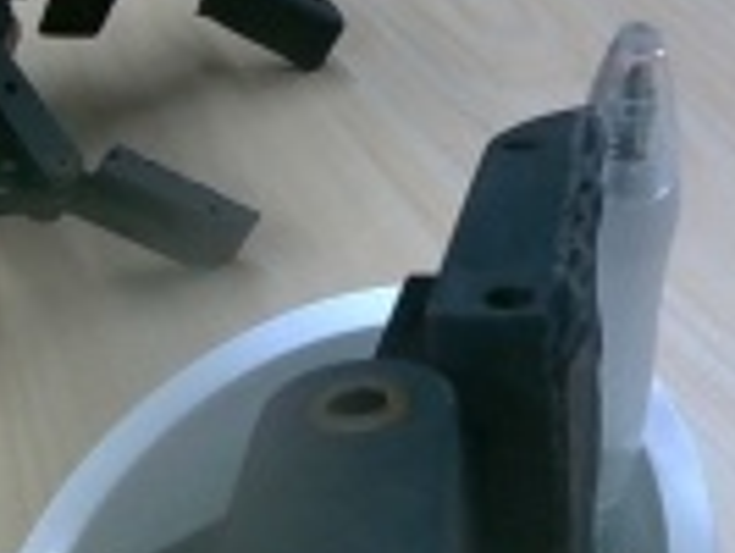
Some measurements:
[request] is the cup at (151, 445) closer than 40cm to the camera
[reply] Yes
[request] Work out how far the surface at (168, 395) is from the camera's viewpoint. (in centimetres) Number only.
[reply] 18.0
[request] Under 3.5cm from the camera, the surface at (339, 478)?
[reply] No
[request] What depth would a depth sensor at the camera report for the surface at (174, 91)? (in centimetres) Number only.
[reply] 40.2
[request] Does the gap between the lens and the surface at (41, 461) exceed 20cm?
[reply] Yes
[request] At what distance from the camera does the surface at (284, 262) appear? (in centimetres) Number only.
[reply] 33.3
